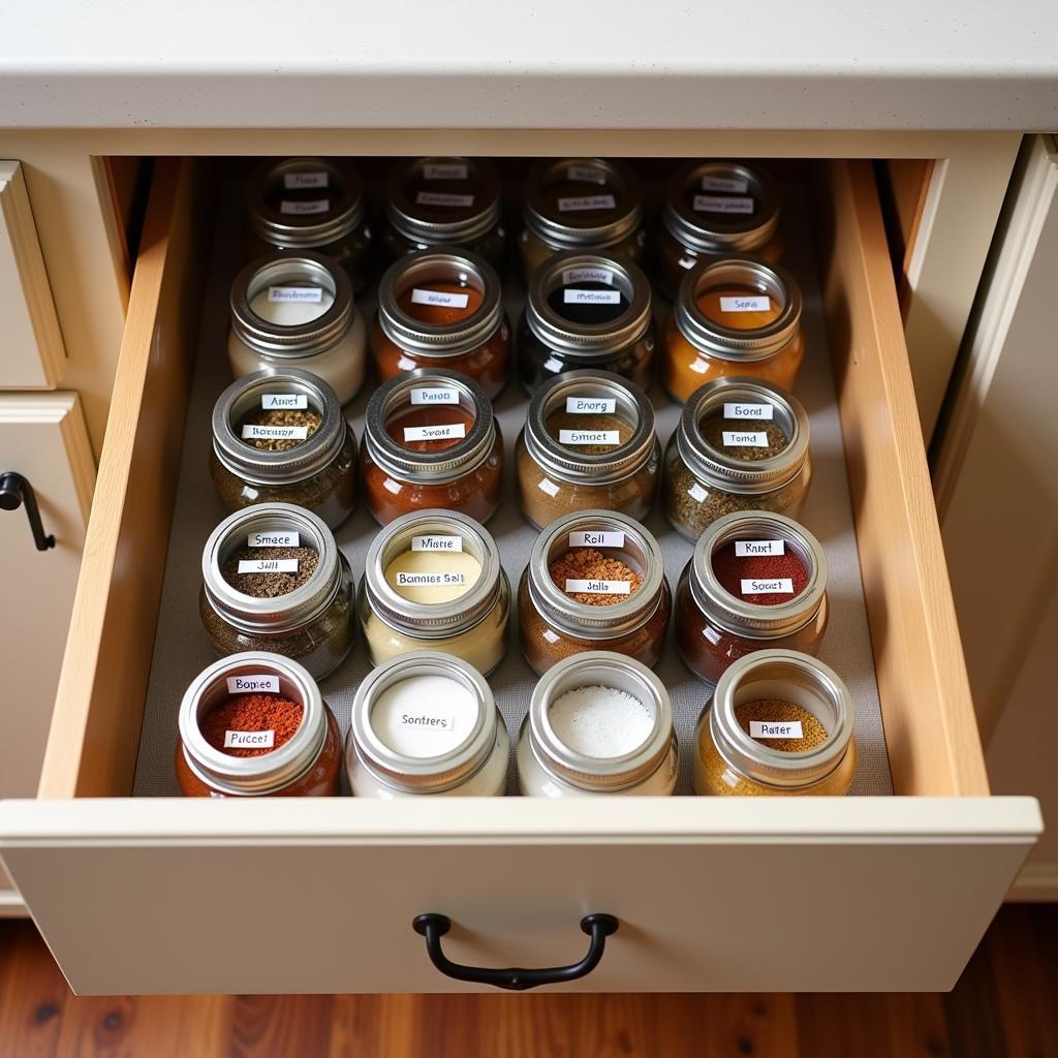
Prompt: The jar of white salt at column 598, row 732 is how far from the jar of red spice at column 751, row 591?
Response: 107 millimetres

Prompt: What's the small mason jar at column 277, row 588's width?
Response: 75 millimetres

Prompt: Quick check: the jar of white salt at column 598, row 732 wider than 55 millimetres? (yes/no)
Response: yes

Prompt: Check whether the silver metal jar lid at column 422, row 767 measures more than 130 millimetres from side to side. (yes/no)
Response: no

Prompt: i need the depth for the silver metal jar lid at column 422, row 767
Response: 869 millimetres

Prompt: What gripper opening do I need for the jar of red spice at column 751, row 591?
Response: 78 millimetres

Prompt: How far into the scene is the small mason jar at column 277, row 588, counting from the camera?
Response: 951 millimetres

